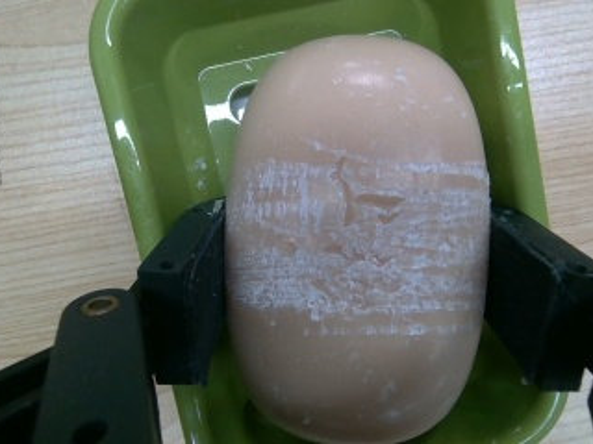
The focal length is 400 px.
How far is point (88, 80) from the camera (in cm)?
11.9
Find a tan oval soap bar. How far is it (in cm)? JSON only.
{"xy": [356, 234], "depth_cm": 7.1}
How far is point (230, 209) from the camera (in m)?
0.08
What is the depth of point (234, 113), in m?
0.11
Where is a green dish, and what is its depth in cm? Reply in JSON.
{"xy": [182, 50], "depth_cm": 10.5}
